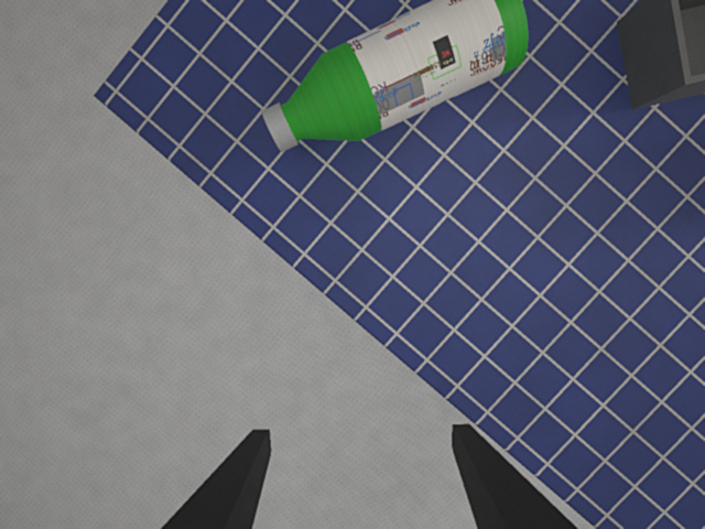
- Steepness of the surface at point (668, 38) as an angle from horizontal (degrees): 90
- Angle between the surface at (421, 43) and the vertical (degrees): 90
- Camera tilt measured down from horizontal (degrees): 86
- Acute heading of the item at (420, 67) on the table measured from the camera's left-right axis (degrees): 24
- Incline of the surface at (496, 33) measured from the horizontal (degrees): 26
